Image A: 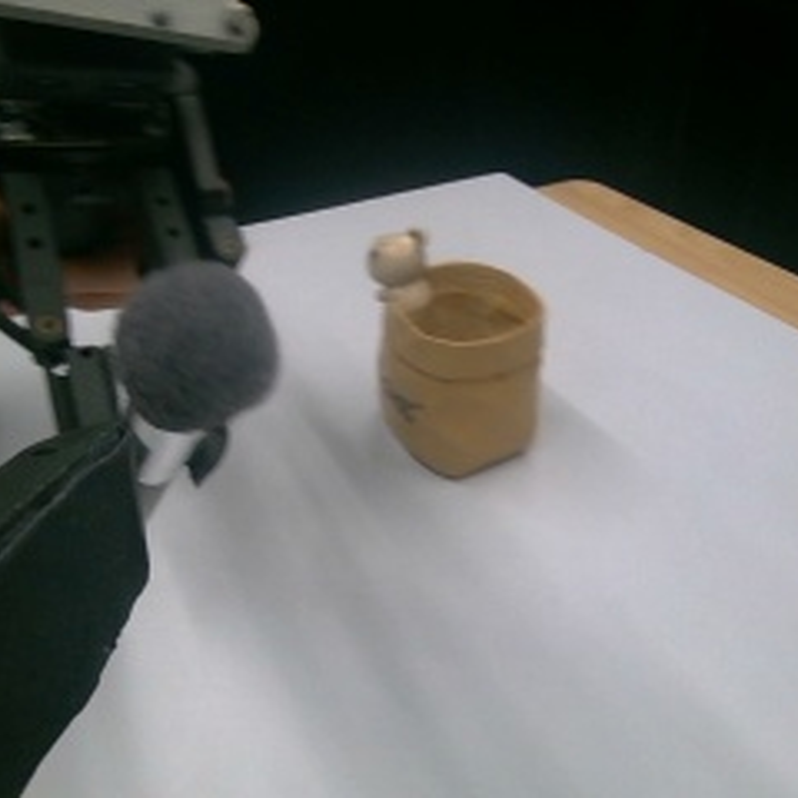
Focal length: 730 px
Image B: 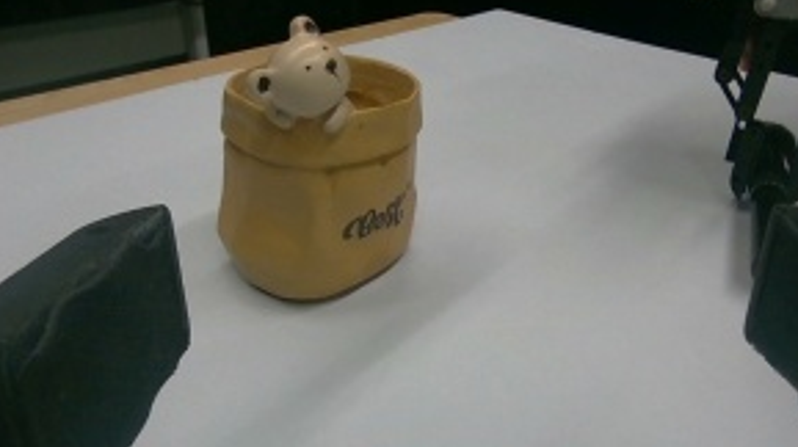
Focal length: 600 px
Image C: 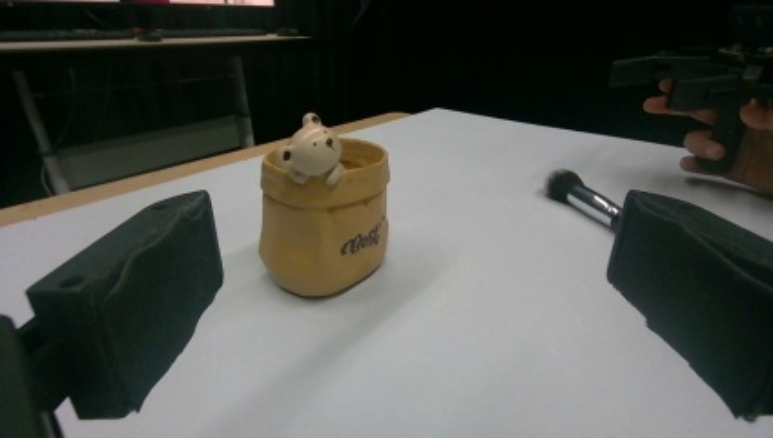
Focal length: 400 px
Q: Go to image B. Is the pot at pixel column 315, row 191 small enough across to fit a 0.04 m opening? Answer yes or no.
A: No.
